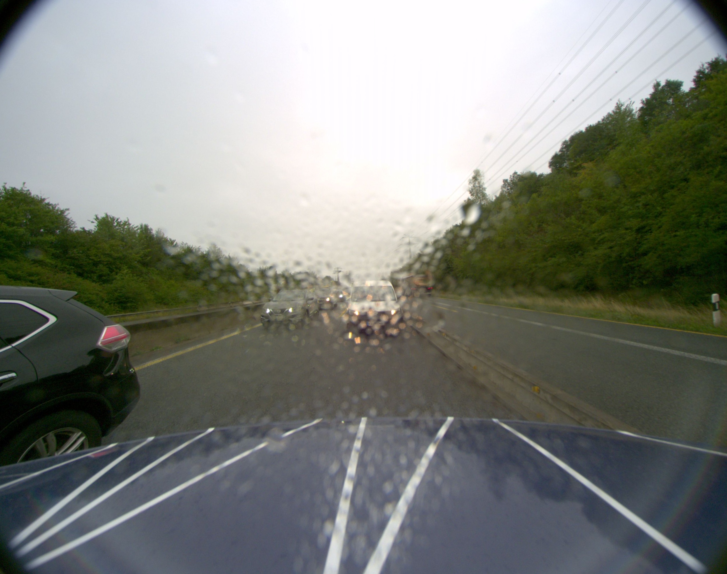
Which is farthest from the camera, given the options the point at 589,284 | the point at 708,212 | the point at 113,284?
the point at 113,284

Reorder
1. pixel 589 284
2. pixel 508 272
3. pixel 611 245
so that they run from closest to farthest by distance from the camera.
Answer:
1. pixel 611 245
2. pixel 589 284
3. pixel 508 272

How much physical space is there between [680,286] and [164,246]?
57.5m

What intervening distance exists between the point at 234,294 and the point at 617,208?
62.6 metres

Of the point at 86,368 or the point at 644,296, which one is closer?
the point at 86,368

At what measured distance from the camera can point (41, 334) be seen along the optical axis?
1967mm

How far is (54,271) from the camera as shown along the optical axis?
26.4 m

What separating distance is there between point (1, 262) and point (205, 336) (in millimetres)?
29701

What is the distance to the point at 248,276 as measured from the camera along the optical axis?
74.6 metres

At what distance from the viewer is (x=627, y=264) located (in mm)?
12595

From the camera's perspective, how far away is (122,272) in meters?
30.7

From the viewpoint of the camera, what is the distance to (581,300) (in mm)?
14638

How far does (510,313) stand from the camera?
1328 cm

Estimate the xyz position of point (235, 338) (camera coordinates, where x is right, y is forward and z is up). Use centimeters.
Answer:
(-460, 908, -174)

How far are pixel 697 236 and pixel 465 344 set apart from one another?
9.61 meters

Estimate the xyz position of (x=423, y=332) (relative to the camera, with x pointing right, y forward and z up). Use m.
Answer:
(1.76, 7.65, -1.28)

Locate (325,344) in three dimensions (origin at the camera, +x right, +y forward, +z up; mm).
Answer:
(-1191, 7656, -1649)

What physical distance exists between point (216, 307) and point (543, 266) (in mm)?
41658

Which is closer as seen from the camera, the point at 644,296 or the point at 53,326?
the point at 53,326

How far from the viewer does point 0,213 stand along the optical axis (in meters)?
24.0

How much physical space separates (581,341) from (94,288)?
40737 millimetres

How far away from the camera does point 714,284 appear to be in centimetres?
981

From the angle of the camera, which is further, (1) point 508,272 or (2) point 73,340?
(1) point 508,272
